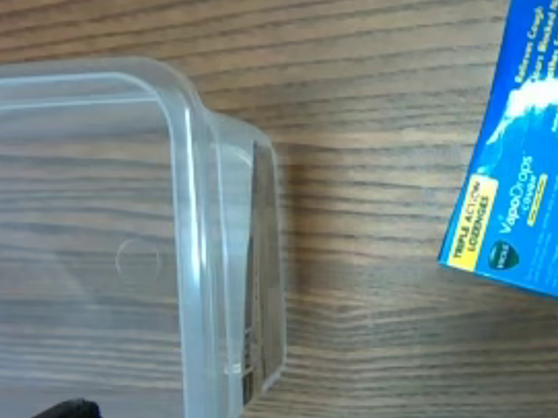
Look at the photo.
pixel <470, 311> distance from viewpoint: 0.26 metres.
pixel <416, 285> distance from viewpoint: 0.27 metres.
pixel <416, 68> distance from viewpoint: 0.27 metres.
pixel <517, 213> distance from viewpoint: 0.23 metres.
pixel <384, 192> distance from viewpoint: 0.28 metres.
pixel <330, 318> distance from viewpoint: 0.28 metres.
